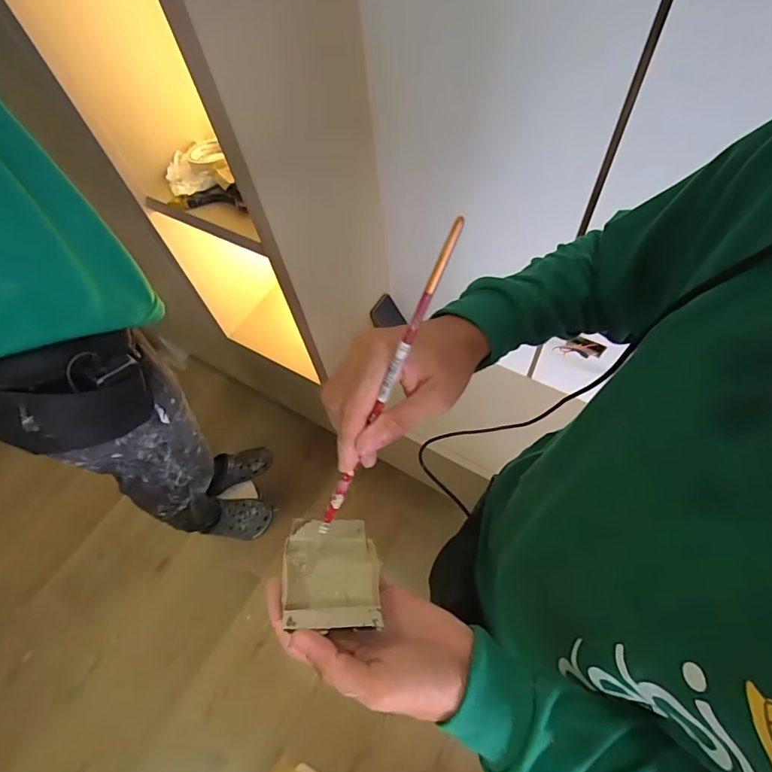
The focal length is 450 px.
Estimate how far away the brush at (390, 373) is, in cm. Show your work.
Edges: (462, 216), (325, 526)
True span across the line of sight ~ 23.0 cm
Span in the image = sqrt((462 - 325)**2 + (526 - 216)**2) = 339 px
Distance = focal length * true span / span in the image = 450 * 23.0 / 339 = 30.5 cm
